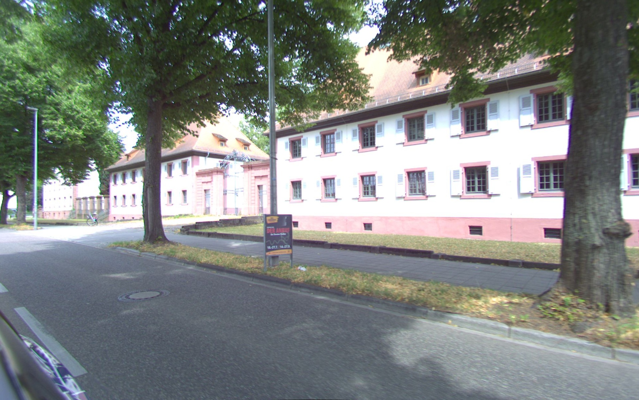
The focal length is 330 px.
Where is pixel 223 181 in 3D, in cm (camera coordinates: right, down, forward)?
(-865, -163, 3145)

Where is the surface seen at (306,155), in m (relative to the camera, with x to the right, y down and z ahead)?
(-0.58, -2.99, 23.63)

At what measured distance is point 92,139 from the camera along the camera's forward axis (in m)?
28.3

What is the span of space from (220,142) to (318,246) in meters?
28.9

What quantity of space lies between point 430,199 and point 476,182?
417cm

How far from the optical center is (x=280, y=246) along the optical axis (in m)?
11.0

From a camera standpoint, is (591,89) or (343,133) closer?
(591,89)

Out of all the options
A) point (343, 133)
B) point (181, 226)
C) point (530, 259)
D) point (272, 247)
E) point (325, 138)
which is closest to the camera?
point (530, 259)

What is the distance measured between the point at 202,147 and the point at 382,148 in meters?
21.3

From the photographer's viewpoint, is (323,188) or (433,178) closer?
(433,178)

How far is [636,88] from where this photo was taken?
3.72m

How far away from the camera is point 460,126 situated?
16809 millimetres

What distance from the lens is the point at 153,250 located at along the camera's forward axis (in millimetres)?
10007

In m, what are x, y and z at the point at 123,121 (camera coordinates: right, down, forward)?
(-7.08, -2.78, 12.32)

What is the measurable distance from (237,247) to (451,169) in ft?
39.1

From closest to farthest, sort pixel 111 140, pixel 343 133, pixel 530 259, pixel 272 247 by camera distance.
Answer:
pixel 530 259 < pixel 272 247 < pixel 343 133 < pixel 111 140

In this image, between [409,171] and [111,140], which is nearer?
[409,171]

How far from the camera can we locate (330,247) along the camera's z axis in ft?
34.5

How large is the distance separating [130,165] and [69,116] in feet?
46.5

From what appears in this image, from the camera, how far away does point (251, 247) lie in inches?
418

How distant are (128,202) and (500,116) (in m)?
43.8

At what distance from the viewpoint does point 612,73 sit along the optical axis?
12.3ft

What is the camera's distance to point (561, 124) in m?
14.2
